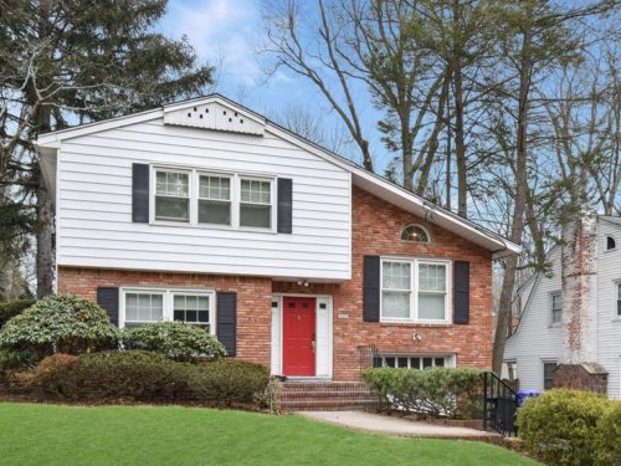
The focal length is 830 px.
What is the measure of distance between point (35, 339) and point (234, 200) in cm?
544

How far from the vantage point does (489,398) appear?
15168 millimetres

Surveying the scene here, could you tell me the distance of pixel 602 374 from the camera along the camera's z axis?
2763 cm

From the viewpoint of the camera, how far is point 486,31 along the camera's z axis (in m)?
24.8

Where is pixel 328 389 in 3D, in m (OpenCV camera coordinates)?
(0.38, 3.27, 17.31)

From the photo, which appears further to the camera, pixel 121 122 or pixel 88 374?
pixel 121 122

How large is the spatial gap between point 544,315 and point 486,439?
63.5 feet

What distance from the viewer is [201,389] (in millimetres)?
14524

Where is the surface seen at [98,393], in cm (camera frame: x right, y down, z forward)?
(-366, 277, 1422)

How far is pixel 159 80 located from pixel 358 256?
10.6m

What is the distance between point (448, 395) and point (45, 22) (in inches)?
713

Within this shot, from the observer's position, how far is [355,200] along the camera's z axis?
20.3 metres

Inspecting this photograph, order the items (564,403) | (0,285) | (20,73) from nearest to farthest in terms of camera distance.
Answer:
1. (564,403)
2. (20,73)
3. (0,285)

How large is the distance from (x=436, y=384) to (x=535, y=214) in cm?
1480

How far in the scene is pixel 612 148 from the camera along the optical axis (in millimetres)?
32459

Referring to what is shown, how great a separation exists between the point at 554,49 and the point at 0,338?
1821cm

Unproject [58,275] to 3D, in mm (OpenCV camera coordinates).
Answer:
(-5181, 870, 16944)

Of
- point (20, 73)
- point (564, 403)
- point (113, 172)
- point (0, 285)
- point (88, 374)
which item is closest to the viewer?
point (564, 403)

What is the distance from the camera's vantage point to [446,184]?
3095 centimetres

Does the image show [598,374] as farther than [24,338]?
Yes

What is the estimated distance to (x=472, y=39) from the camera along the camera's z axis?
82.6 feet

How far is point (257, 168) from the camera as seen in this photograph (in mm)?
18654
